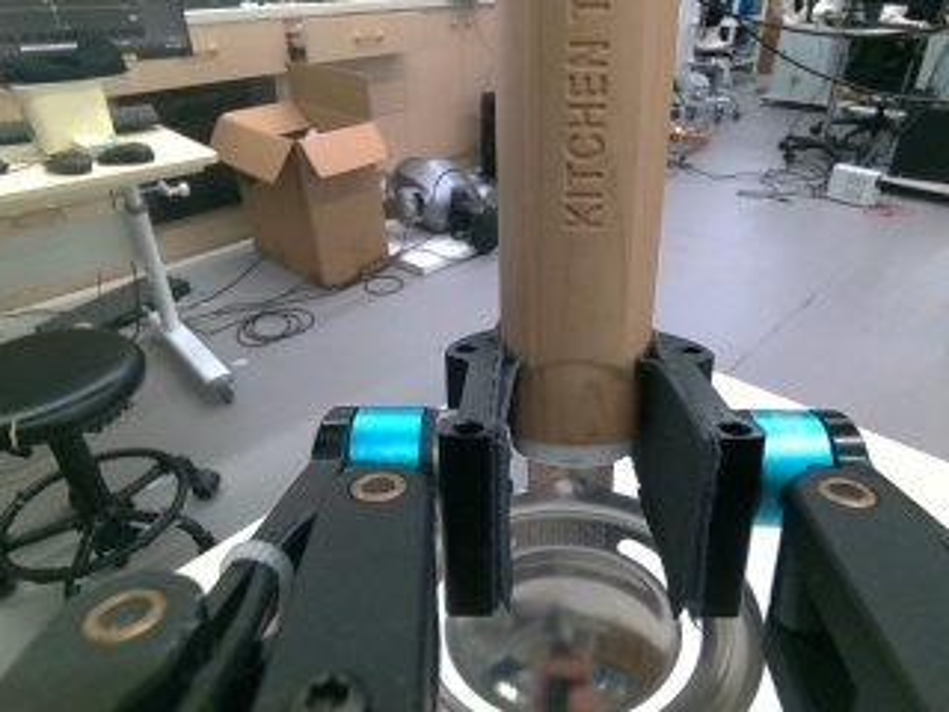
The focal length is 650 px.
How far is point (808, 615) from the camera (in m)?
0.068
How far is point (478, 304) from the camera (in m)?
2.170
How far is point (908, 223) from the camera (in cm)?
275.6
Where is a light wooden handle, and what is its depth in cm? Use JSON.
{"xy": [594, 134], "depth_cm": 8.8}
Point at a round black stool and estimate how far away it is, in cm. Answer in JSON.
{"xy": [45, 387], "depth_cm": 100.9}
